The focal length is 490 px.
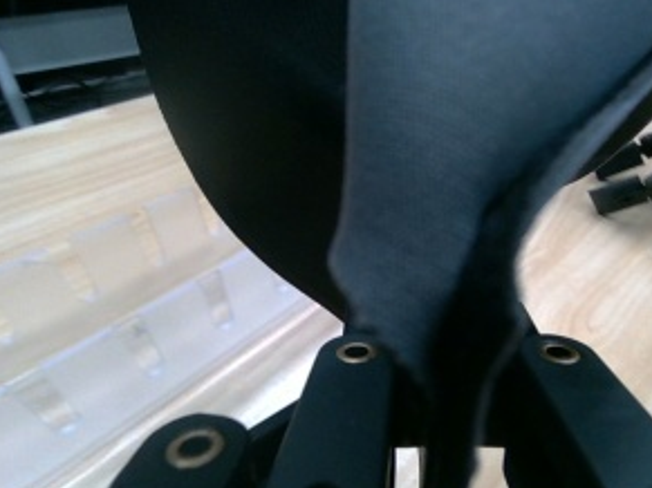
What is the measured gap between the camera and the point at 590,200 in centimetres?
46.7

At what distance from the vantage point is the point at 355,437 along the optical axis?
0.057m

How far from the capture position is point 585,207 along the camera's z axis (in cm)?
45.8

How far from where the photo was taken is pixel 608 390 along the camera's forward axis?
62 mm

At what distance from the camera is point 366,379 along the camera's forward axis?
69 millimetres

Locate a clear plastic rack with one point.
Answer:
[75,316]

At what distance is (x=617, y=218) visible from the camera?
44.1 cm

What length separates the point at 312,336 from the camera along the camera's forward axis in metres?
0.309

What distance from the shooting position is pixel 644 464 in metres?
0.048
